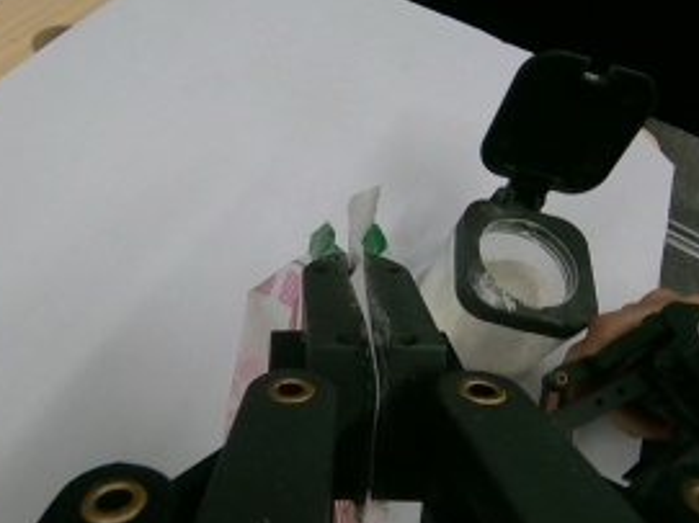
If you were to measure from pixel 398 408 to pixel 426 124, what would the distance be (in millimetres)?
423

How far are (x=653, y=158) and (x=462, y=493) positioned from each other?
1.770ft

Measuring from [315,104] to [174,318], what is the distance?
224 millimetres

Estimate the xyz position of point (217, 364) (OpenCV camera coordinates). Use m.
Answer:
(-0.077, 0.060, 0.320)

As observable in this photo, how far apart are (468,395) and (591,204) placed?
0.44 metres

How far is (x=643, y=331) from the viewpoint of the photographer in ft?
0.85

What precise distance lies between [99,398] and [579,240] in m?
0.28

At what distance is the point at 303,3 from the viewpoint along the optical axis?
1.742 ft

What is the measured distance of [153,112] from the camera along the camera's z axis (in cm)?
41.3

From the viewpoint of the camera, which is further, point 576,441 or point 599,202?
point 599,202

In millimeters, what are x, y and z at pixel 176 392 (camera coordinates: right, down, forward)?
(-97, 73, 305)

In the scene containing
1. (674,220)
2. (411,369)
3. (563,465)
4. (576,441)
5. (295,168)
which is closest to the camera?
(563,465)

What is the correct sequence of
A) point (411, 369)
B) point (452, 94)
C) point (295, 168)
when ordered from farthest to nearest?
point (452, 94) → point (295, 168) → point (411, 369)

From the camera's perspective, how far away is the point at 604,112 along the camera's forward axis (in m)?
0.30

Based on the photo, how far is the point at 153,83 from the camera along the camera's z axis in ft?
1.41

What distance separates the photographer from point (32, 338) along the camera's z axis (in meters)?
0.30

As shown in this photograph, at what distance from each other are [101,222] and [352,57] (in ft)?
0.90

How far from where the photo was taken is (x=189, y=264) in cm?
35.1

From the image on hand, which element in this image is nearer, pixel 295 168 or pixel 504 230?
pixel 504 230

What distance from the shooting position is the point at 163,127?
0.41 m

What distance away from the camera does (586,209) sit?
46.7cm

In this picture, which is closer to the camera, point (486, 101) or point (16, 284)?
point (16, 284)

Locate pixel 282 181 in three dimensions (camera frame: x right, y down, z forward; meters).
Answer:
(-0.050, -0.058, 0.406)
